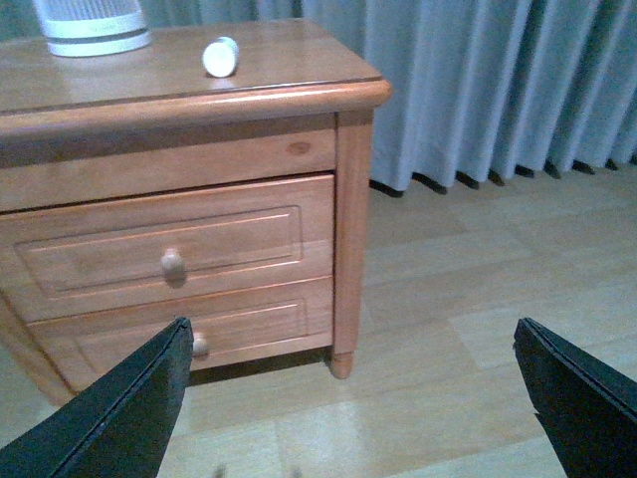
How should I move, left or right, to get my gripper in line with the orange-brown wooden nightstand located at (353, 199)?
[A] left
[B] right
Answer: B
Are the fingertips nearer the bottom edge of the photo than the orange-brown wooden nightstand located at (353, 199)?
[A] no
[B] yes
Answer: B
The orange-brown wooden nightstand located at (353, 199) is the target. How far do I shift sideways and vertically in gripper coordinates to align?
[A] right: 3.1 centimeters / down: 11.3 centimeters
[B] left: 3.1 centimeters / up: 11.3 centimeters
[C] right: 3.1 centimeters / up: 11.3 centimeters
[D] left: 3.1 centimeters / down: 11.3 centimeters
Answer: A
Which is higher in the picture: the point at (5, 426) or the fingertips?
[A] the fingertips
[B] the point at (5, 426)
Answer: A
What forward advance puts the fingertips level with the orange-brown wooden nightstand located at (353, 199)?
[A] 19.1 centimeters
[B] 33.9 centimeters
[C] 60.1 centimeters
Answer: B
